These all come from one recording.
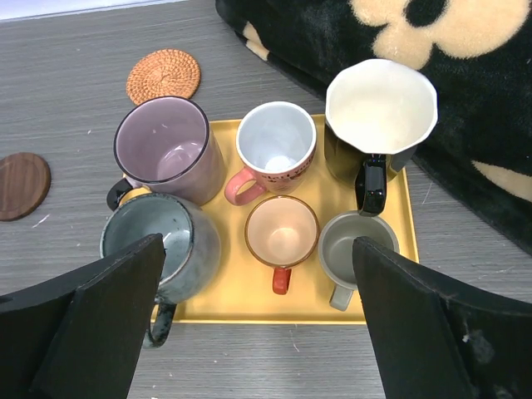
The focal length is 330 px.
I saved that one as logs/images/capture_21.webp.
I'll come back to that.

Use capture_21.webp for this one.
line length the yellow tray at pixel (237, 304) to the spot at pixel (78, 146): 0.284 m
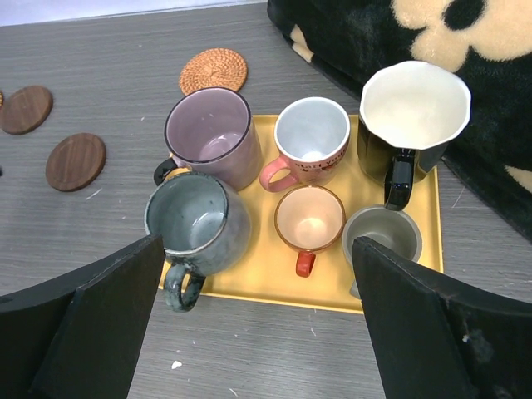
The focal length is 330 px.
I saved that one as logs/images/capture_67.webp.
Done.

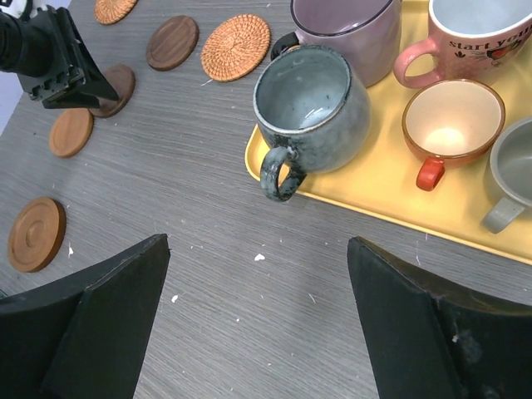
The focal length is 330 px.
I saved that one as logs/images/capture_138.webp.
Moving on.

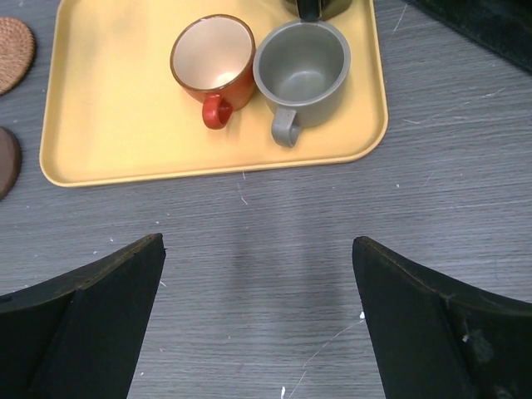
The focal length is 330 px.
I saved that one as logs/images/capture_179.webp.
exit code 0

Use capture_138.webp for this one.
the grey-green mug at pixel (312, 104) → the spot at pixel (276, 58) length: 0.073 m
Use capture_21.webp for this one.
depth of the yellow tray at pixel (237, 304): 0.320 m
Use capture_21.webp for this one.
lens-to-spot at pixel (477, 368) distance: 0.064 m
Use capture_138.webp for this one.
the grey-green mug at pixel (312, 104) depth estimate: 0.328 m
